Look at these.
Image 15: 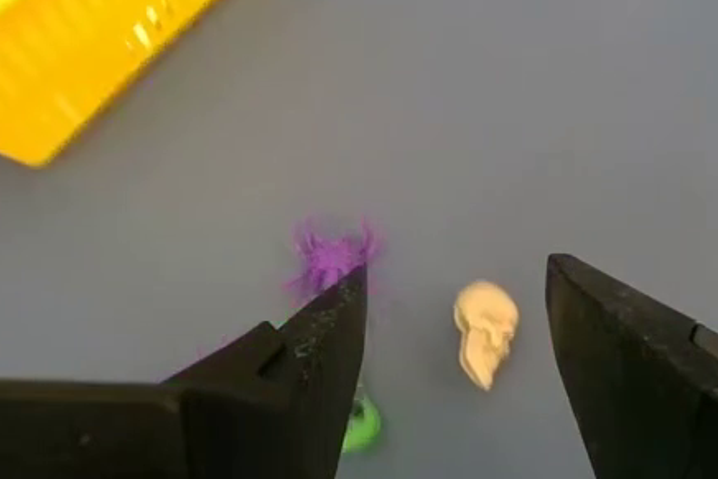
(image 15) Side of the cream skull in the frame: right.
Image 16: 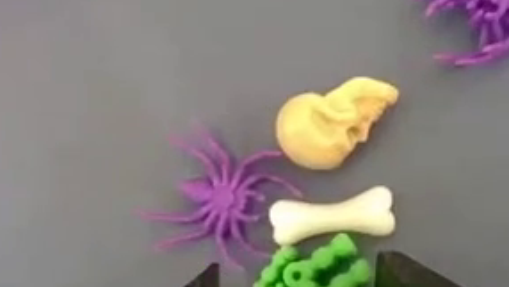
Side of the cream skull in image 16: right.
